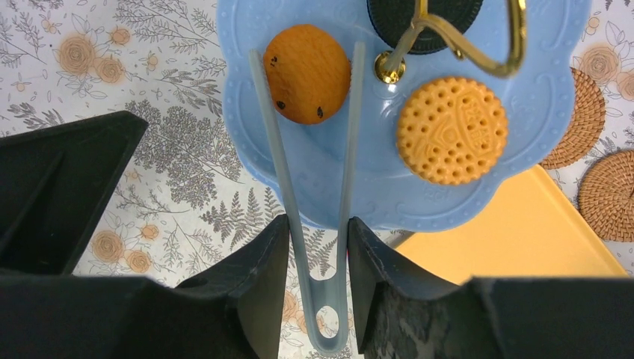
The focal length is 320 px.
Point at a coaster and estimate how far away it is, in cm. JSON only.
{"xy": [606, 200], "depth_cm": 33.9}
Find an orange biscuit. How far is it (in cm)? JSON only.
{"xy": [452, 131], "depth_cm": 13.8}
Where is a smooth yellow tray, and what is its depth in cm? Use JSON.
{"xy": [529, 237], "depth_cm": 34.9}
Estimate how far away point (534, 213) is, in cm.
34.6
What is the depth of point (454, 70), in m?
0.143
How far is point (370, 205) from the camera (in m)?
0.153
